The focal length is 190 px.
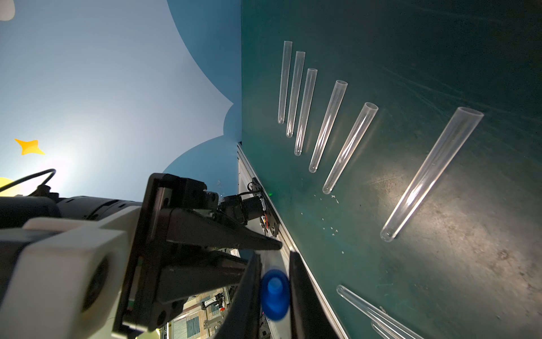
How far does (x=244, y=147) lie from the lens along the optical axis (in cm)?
72.7

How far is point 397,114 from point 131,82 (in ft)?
2.21

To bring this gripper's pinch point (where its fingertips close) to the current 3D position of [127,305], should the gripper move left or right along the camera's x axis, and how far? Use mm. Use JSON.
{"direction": "left", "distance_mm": 93}

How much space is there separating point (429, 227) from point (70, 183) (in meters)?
0.97

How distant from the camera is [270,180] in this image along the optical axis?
0.53 meters

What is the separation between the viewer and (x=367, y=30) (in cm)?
21.1

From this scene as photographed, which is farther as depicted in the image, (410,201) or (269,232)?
(269,232)

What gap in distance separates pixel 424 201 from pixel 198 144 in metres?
0.71

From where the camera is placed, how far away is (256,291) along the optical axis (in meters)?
0.08

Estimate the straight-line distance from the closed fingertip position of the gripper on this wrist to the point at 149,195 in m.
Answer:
0.10

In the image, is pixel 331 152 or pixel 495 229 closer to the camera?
pixel 495 229

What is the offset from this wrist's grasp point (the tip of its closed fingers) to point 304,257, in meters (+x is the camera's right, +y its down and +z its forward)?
(0.068, 0.154, 0.325)

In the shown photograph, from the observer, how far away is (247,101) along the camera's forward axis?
0.62m

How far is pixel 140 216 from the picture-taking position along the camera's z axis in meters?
0.13

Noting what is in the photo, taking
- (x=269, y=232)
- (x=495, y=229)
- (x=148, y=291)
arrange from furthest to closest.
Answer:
(x=269, y=232) > (x=495, y=229) > (x=148, y=291)

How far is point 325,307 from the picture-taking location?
368 mm

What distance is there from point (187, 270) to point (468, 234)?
220 mm

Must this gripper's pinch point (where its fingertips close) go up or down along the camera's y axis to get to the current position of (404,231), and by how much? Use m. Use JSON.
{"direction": "down", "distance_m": 0.023}

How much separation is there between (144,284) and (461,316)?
0.857ft

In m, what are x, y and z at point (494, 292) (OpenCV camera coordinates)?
(0.173, 0.098, 0.148)

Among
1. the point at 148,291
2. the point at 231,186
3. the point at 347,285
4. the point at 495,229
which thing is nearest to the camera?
the point at 148,291

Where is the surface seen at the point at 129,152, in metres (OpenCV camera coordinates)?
(-0.498, -0.017, 0.667)

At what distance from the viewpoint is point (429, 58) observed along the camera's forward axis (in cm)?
16.4

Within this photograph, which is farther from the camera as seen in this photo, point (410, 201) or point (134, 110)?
point (134, 110)

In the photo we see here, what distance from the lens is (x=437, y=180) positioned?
17.1 centimetres

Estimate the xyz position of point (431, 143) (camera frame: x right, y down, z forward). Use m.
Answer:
(0.144, -0.012, 0.171)
